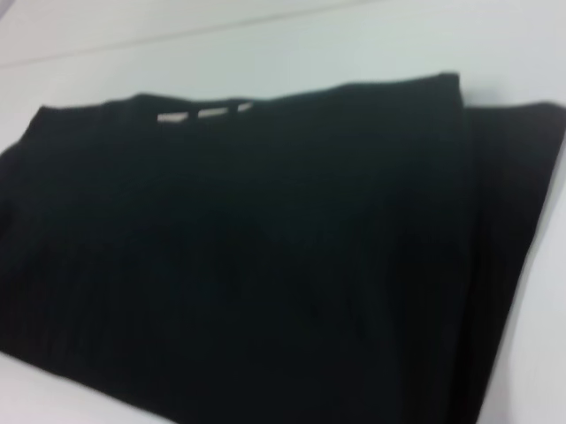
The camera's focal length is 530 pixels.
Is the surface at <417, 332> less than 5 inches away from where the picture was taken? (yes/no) no
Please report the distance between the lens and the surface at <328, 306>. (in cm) 27.7 centimetres
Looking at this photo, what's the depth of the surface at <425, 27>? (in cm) 37.2 centimetres
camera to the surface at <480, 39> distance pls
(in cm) 34.2 centimetres
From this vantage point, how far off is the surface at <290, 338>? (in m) 0.275 metres
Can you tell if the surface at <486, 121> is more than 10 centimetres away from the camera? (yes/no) yes
